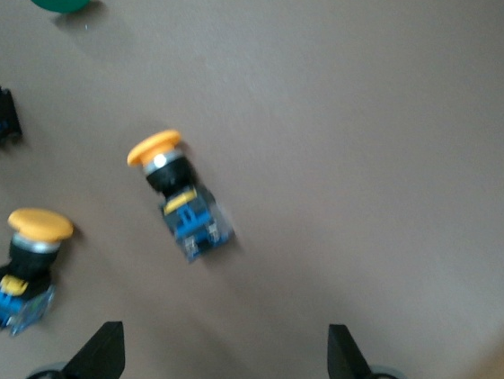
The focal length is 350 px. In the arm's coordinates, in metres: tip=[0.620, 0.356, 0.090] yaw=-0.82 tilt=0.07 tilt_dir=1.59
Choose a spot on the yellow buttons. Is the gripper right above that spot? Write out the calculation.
Yellow buttons: at (24, 266)
Spot straight below the gripper: (241, 279)
Offset right in the image ≈ -0.141 m
Offset up in the image ≈ 0.016 m
Image right, in the arm's axes = (cos(yaw), sin(yaw)) = (cos(-0.82), sin(-0.82)) = (0.682, -0.731)
Image up, in the arm's axes = (-sin(yaw), cos(yaw)) = (0.731, 0.682)
Move = offset right × image right + offset up × image up = -0.141 × (0.682, -0.731) + 0.016 × (0.731, 0.682) = (-0.084, 0.114) m
Goal = tip + move = (0.620, 0.356) + (-0.084, 0.114) = (0.536, 0.470) m
Distance to move = √((-0.084)² + 0.114²) = 0.142 m
Lined up (within 0.02 m)? 0.142 ≥ 0.02, so no
